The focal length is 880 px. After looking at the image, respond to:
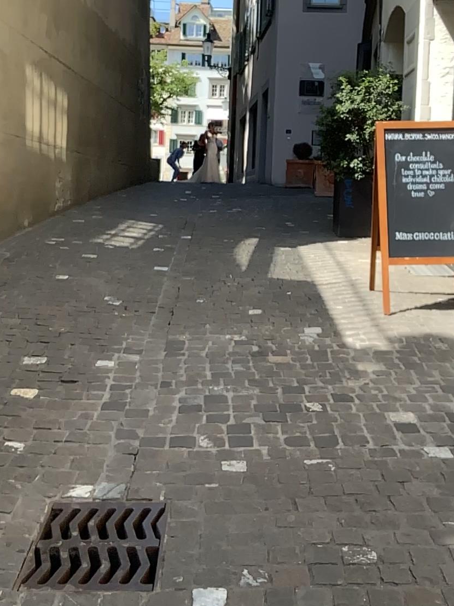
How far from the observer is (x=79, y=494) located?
2955mm

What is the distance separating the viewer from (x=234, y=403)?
150 inches

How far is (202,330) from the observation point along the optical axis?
495 centimetres

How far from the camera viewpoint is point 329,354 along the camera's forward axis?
450cm

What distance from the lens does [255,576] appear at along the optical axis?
2509 mm

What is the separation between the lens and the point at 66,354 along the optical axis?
172 inches

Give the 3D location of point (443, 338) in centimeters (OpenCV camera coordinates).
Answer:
(118, 19, 475)

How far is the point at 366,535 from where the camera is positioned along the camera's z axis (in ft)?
8.91

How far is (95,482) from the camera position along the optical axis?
3077 mm

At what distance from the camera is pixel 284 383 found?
4076mm
